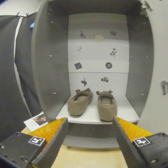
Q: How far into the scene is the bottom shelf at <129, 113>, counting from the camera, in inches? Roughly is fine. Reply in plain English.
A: The camera sees the bottom shelf at <129, 113> at a depth of 13 inches.
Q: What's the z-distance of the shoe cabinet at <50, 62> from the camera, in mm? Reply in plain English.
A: From where the picture was taken, the shoe cabinet at <50, 62> is about 314 millimeters away.
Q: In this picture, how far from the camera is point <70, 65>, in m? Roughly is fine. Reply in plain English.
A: Point <70, 65> appears at a camera distance of 0.50 meters.
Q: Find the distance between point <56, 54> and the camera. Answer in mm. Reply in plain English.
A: Relative to the camera, point <56, 54> sits at a depth of 354 millimeters.
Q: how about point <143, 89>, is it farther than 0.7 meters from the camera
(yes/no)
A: No.
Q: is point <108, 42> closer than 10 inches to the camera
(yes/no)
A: No.
